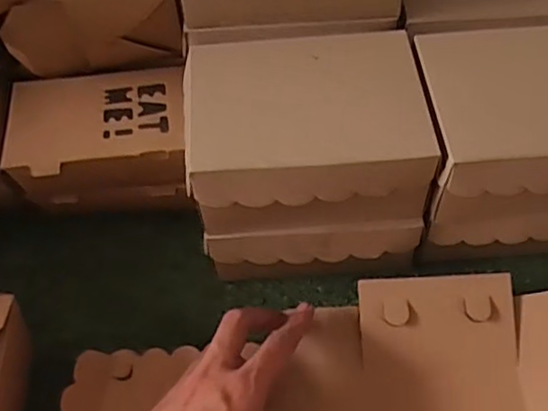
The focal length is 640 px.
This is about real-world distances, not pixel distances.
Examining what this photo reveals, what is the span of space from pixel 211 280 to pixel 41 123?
0.611ft

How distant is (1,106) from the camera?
1.708 ft

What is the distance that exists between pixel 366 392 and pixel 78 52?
1.129 feet

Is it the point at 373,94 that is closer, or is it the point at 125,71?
the point at 373,94

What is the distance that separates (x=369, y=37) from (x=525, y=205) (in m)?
0.168

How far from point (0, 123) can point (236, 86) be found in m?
0.202

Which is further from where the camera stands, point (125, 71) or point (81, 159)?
point (125, 71)

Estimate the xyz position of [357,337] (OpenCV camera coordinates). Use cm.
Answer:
(6.5, 10.3, 49.2)

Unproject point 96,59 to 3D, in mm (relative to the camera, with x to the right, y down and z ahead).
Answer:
(-142, -118, 518)

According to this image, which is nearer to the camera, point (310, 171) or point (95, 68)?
point (310, 171)

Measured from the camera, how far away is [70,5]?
474mm

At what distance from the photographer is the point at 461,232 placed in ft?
1.584

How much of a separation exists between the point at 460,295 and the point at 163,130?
0.266 meters

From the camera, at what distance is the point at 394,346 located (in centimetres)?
48.5

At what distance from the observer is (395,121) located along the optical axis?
0.434 meters

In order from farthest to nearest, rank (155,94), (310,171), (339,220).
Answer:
1. (155,94)
2. (339,220)
3. (310,171)

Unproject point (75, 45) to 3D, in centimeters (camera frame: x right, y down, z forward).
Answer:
(-15.3, -12.4, 50.0)

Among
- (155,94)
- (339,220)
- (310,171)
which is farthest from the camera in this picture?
(155,94)

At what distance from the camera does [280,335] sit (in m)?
0.444

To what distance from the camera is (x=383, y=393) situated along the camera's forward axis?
18.64 inches

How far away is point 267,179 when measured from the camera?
0.408 metres

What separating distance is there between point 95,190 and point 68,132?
5.0 cm

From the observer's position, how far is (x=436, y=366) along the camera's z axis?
1.556ft
